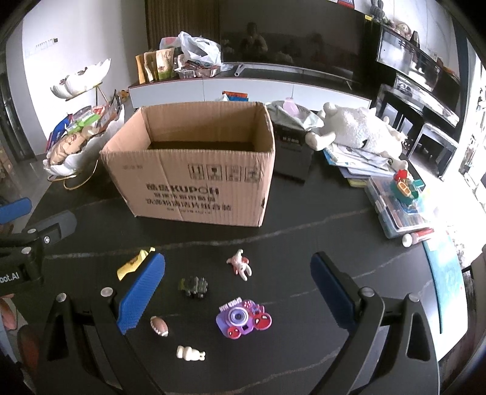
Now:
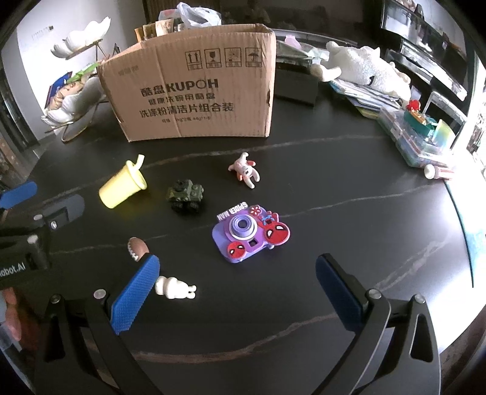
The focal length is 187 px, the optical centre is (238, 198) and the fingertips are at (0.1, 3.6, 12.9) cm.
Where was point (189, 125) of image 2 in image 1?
[191, 215]
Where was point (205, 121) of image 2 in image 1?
[206, 214]
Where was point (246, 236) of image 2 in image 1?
[240, 323]
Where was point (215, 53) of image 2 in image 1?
[217, 169]
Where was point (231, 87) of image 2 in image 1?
[230, 195]
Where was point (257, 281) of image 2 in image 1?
[247, 349]
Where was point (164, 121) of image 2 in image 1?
[168, 209]
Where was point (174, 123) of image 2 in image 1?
[177, 212]
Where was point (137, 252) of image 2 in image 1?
[159, 328]
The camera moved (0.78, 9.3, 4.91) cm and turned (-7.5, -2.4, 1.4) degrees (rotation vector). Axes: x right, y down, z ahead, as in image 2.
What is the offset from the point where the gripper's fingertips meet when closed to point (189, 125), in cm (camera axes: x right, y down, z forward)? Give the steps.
Same point in image 1: (191, 215)
Lens distortion: too large to triangulate
Depth ≈ 24.4 cm
Right of the camera ≈ -6.8 cm
Down from the camera ≈ -10.3 cm
Offset = (right, down, depth) - fingertips = (-6.8, -10.3, 24.4) - (0.1, 3.6, 12.9) = (-6.9, -13.9, 11.5) cm
Is that point where the fingertips would close? no
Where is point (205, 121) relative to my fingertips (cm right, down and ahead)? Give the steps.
Same point in image 1: (206, 214)
Lens distortion: too large to triangulate
Depth ≈ 23.6 cm
Right of the camera ≈ -4.4 cm
Down from the camera ≈ -10.4 cm
Offset = (right, down, depth) - fingertips = (-4.4, -10.4, 23.6) - (0.1, 3.6, 12.9) = (-4.5, -14.0, 10.7) cm
Is that point where the fingertips would close? no
